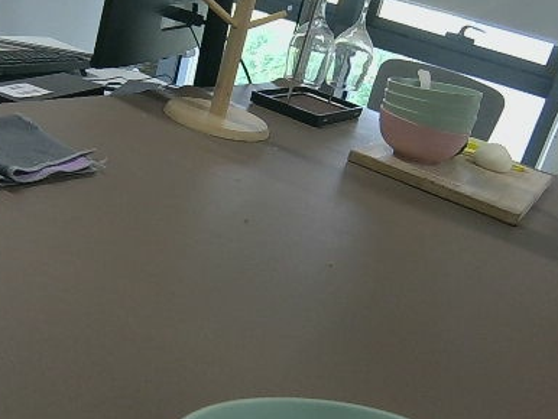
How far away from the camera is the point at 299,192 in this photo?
74.6 centimetres

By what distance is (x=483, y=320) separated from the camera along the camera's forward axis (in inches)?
22.08

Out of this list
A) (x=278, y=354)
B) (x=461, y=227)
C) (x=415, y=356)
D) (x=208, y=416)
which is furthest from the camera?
(x=461, y=227)

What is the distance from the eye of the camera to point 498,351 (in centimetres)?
51.5

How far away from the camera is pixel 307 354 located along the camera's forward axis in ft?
1.437

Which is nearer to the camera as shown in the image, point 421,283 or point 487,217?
point 421,283

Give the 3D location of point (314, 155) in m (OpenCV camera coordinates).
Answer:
(0.047, -0.073, 0.905)

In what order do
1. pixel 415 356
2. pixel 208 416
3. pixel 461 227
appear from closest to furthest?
pixel 208 416
pixel 415 356
pixel 461 227

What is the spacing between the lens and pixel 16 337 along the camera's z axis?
0.372 metres

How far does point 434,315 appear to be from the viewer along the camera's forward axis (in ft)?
1.779

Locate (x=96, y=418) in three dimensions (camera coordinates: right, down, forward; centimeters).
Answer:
(-9.1, 10.4, 33.1)

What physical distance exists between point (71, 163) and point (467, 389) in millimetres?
391

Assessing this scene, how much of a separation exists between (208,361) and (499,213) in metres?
0.557

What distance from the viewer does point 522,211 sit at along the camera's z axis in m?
0.860

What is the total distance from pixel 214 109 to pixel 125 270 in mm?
479

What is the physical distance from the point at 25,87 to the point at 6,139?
0.394 metres

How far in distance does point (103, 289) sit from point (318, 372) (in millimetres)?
151

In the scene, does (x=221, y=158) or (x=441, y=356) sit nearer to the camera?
(x=441, y=356)

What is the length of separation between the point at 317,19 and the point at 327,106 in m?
0.177

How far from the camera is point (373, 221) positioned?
0.718 metres

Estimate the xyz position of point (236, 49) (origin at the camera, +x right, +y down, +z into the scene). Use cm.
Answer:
(-5.7, -21.2, 88.9)

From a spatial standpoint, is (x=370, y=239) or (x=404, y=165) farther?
(x=404, y=165)

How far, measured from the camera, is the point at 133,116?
2.794 ft
